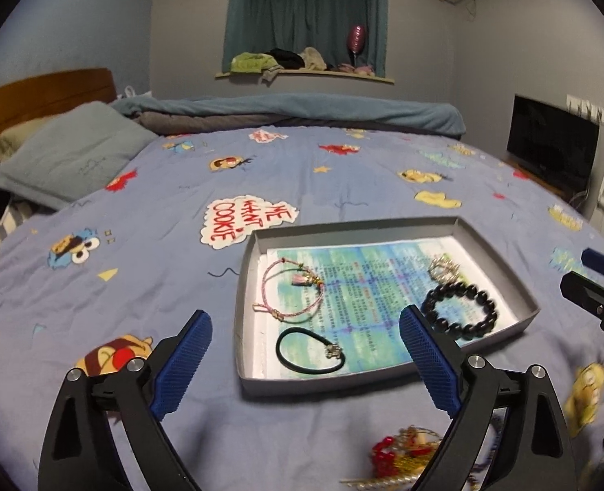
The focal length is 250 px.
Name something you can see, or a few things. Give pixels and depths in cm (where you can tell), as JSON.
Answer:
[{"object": "pink cord bracelet", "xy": [298, 279]}, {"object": "blue cartoon sheet", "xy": [144, 226], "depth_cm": 35.1}, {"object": "dark bead bracelet", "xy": [441, 295]}, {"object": "shallow grey tray", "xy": [245, 300], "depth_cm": 22.9}, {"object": "rolled blanket", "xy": [307, 111], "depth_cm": 101.5}, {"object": "black hair tie", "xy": [281, 354]}]

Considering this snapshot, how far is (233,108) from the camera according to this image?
3.171 feet

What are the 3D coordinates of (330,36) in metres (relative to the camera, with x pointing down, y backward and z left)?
(-2.300, -2.037, -0.305)

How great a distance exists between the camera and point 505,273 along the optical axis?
0.223 meters

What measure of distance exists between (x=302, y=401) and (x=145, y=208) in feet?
1.382

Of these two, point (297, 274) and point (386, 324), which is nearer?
point (386, 324)

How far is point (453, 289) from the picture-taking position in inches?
9.42

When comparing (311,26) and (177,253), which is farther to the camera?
(311,26)

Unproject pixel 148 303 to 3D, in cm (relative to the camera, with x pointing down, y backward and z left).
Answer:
(6.4, -23.5, 17.0)

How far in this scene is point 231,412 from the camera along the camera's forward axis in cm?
15.1

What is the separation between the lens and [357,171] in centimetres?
56.3

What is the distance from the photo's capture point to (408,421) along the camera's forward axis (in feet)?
0.459

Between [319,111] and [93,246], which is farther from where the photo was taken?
[319,111]

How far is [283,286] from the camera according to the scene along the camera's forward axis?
0.265 m

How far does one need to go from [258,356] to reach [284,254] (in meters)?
0.140

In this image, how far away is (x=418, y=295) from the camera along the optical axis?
0.247 metres

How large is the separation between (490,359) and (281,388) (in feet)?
0.625

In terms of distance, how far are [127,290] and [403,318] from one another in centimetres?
29.1
